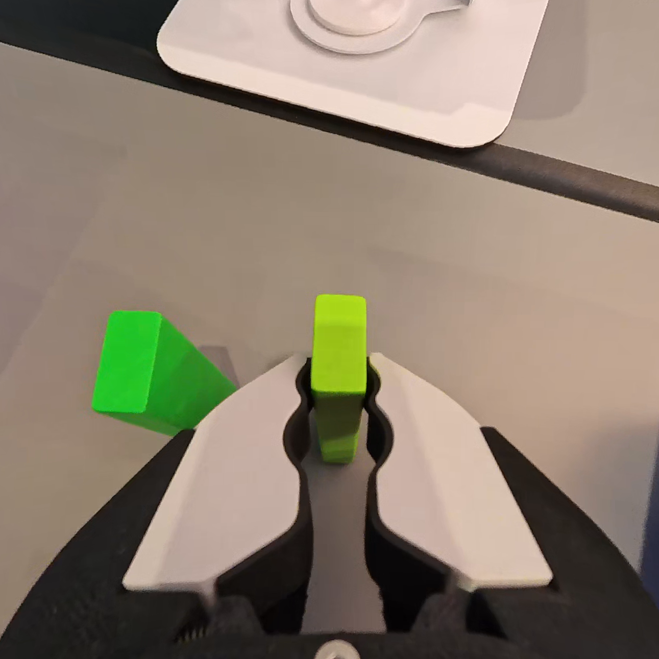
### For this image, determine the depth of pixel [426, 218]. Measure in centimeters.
approx. 23.4 centimeters

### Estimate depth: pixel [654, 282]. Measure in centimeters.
approx. 21.2 centimeters

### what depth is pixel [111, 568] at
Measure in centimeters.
approx. 6.2 centimeters

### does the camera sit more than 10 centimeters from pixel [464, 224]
yep

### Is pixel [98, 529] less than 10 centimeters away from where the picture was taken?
yep

